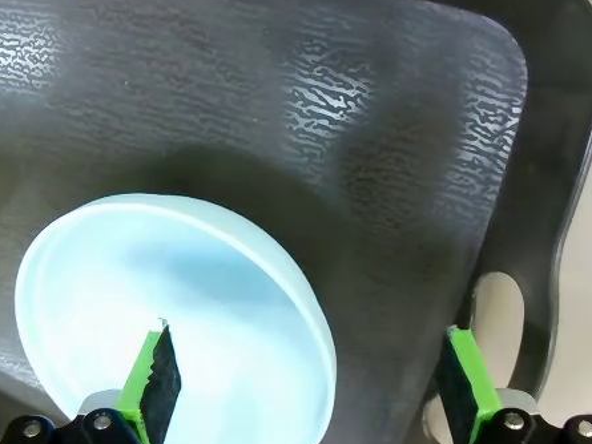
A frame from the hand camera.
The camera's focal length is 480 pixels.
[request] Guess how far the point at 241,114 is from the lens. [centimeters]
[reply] 16.6 centimeters
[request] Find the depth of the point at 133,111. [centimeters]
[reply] 17.2 centimeters
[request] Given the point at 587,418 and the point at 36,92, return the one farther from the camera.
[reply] The point at 36,92
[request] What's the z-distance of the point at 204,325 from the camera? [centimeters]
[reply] 16.9 centimeters
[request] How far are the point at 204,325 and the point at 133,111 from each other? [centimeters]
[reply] 8.4 centimeters
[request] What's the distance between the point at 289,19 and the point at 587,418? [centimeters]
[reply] 14.4 centimeters
